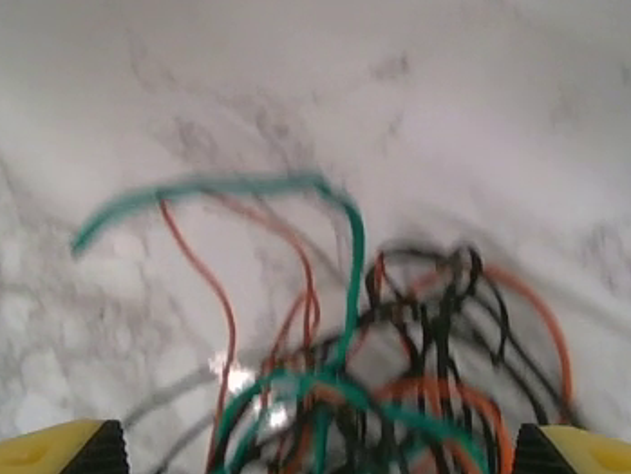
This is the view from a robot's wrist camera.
- the spot at pixel [216, 257] camera depth: 26 cm
- Euclidean distance the spot at pixel [404, 17] to the spot at pixel [217, 11]: 7 cm
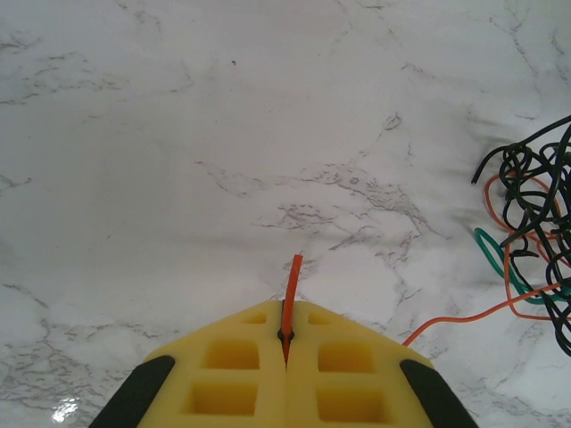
- the spot at pixel [275, 340] camera depth: 7 cm
- Euclidean distance the spot at pixel [206, 246] to the spot at pixel [275, 340]: 11 cm
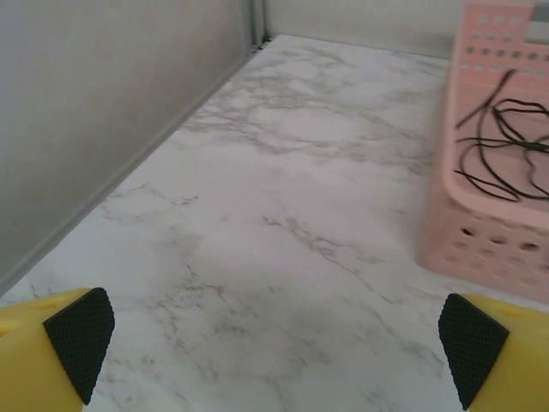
- the spot at pixel [76, 158] camera depth: 32 cm
- Euclidean distance the spot at pixel [439, 356] to the spot at pixel [216, 180]: 22 cm
